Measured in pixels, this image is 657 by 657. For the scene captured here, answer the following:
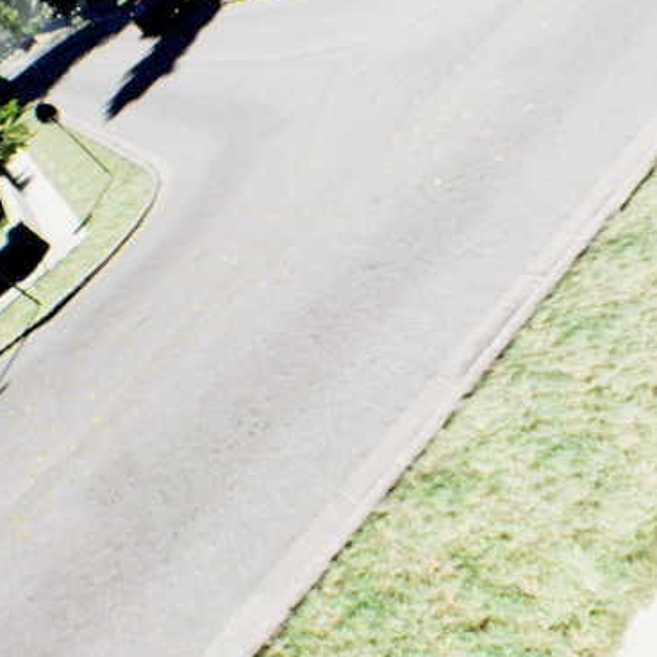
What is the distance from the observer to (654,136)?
5.50m

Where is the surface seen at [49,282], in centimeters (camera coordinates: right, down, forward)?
(-573, -106, 1290)

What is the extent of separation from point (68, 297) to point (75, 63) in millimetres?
38599

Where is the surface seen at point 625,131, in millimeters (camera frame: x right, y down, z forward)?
(3337, -2215, 5799)

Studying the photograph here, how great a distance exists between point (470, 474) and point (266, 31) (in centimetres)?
1764

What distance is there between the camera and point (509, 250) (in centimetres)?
576

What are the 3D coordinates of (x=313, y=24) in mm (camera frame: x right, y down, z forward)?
(-410, -8736, 15617)

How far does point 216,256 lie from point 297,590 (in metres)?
5.89

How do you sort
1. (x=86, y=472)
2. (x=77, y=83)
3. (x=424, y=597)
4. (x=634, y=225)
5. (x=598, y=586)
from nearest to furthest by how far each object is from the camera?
(x=598, y=586)
(x=424, y=597)
(x=634, y=225)
(x=86, y=472)
(x=77, y=83)

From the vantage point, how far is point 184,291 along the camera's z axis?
30.5 feet

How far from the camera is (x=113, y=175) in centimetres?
1566

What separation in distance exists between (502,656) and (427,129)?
6845 millimetres

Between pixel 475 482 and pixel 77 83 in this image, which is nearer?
pixel 475 482

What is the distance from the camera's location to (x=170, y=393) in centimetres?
774

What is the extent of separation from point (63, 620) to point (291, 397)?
2965 mm

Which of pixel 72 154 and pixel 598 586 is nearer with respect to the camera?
pixel 598 586

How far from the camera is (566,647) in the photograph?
11.2 ft

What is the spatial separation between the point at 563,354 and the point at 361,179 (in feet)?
15.9

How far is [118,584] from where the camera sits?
6.18m

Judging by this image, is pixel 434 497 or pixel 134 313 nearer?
pixel 434 497

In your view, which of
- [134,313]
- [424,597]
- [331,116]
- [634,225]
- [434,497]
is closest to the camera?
[424,597]

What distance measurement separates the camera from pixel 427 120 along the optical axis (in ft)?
27.7

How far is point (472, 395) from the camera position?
4.84 metres
